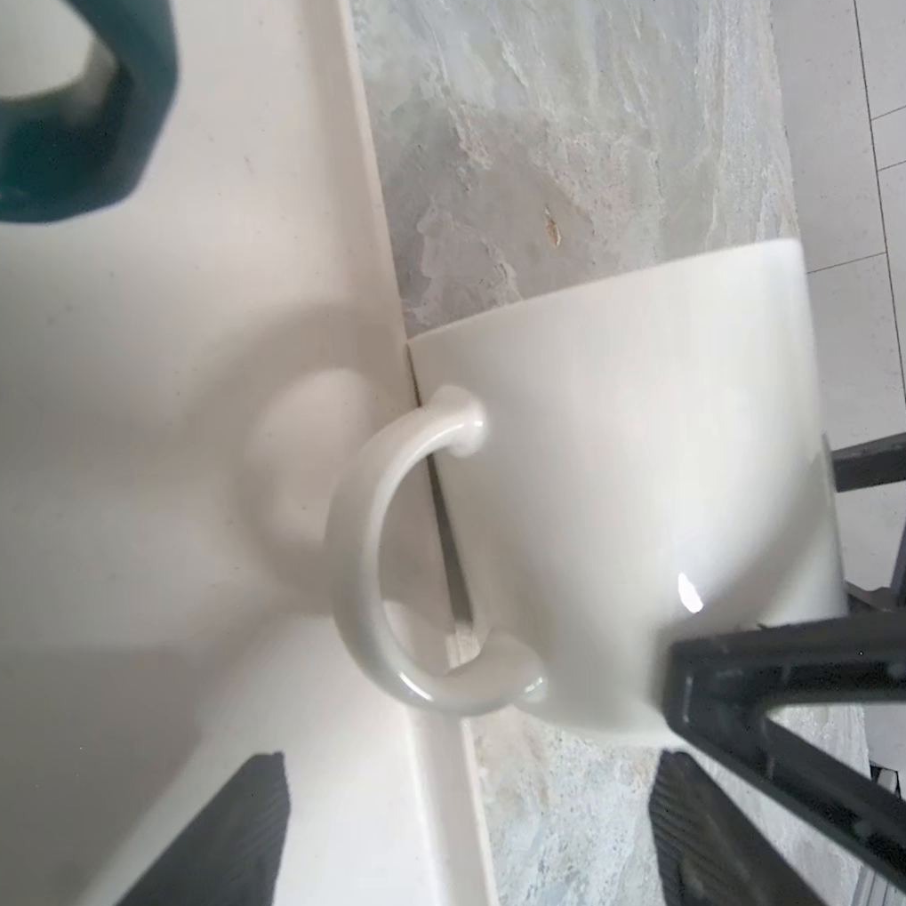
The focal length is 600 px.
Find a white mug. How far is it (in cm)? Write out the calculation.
Location: (621, 404)
Opposite edges: (550, 293), (606, 739)
Span in pixels = sqrt((606 - 550)^2 + (739 - 293)^2) = 450 px
Physical span ≈ 8.9 cm
Depth = focal length * physical span / span in pixels = 600 * 8.9 / 450 = 11.9 cm
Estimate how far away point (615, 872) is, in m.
0.194
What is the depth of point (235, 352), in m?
0.112
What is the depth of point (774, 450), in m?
0.118
